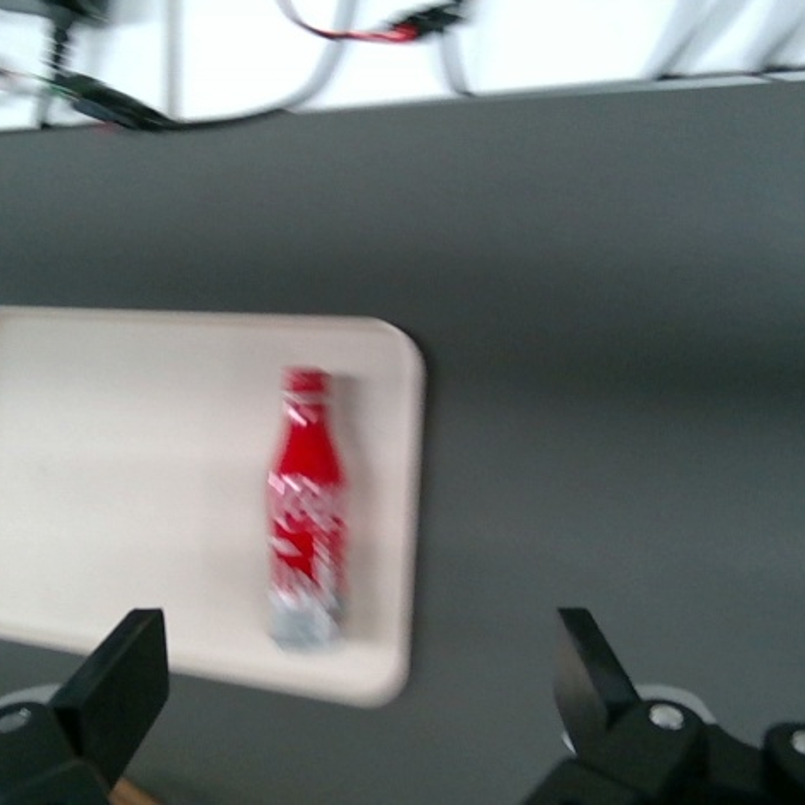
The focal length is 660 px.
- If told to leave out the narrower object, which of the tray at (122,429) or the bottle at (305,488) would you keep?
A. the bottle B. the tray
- B
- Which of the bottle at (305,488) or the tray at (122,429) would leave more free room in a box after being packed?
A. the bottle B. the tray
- A
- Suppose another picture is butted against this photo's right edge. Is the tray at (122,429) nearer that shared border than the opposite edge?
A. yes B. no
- B
